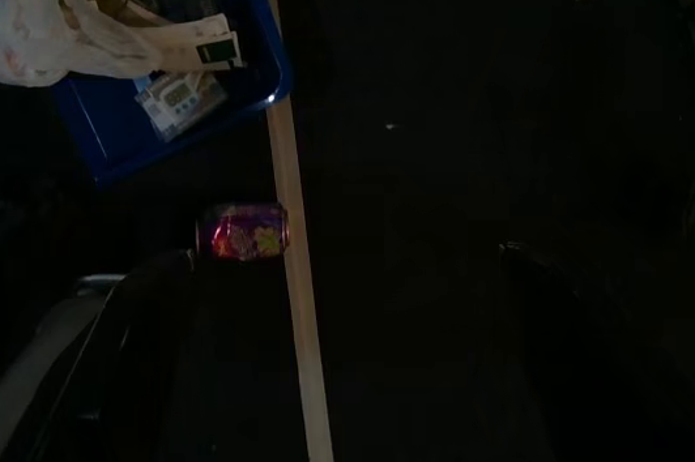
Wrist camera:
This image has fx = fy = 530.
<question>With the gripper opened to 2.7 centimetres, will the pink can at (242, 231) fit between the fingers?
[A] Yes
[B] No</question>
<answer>[B] No</answer>
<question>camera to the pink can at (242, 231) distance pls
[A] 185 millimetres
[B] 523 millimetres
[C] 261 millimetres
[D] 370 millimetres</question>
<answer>[B] 523 millimetres</answer>
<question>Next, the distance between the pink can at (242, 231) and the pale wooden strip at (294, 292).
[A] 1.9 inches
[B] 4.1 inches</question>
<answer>[B] 4.1 inches</answer>
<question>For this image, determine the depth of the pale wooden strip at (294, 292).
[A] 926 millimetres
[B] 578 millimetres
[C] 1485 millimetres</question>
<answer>[B] 578 millimetres</answer>
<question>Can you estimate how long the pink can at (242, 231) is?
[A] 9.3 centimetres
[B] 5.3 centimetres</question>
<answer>[A] 9.3 centimetres</answer>
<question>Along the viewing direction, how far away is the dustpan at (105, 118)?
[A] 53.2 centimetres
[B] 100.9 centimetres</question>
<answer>[A] 53.2 centimetres</answer>
